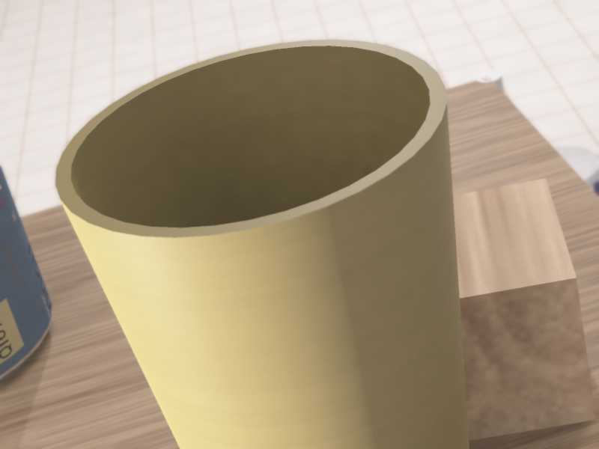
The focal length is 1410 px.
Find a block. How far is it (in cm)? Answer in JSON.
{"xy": [519, 313], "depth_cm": 31.7}
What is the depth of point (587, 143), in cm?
137.1
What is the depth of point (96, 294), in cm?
42.9
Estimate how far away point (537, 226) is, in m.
0.333
